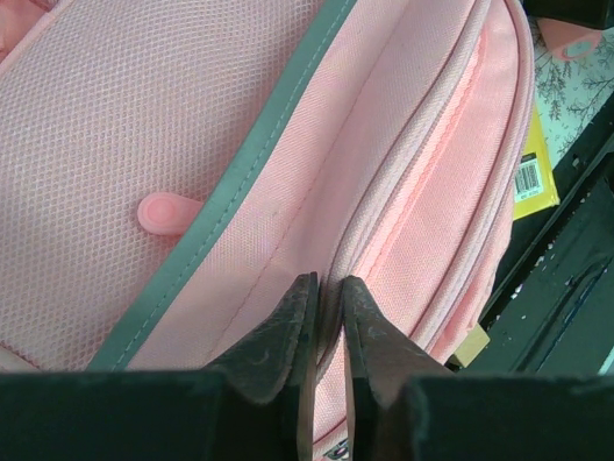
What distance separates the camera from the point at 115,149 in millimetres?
165

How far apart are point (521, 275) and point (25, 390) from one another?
1.345ft

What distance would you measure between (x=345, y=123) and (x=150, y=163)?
6.6 centimetres

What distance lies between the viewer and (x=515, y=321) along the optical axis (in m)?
0.389

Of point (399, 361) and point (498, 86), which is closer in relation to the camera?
point (399, 361)

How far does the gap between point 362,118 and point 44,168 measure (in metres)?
0.101

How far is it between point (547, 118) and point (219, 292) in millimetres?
357

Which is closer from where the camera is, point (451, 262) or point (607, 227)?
point (451, 262)

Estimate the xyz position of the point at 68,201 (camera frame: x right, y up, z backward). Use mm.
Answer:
(-73, 9, -158)

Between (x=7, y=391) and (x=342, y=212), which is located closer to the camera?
(x=7, y=391)

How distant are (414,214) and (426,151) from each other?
0.023 metres

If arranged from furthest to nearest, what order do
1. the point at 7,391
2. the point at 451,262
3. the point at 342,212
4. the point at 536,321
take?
the point at 536,321, the point at 451,262, the point at 342,212, the point at 7,391

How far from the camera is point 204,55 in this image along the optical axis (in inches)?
6.98

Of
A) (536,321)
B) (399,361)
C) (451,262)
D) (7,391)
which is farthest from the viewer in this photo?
(536,321)

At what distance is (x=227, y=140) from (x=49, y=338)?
0.084 meters

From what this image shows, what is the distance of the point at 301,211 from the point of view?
16.6cm

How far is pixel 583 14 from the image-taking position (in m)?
0.341

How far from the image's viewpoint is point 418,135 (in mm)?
152

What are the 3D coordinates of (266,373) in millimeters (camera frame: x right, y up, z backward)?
(-6, -22, -78)

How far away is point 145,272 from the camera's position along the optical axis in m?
0.165

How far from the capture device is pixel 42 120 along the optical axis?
0.160m

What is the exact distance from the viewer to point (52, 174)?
15.8cm

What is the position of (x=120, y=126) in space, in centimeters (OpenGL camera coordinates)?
(-6.0, 3.4, -16.6)
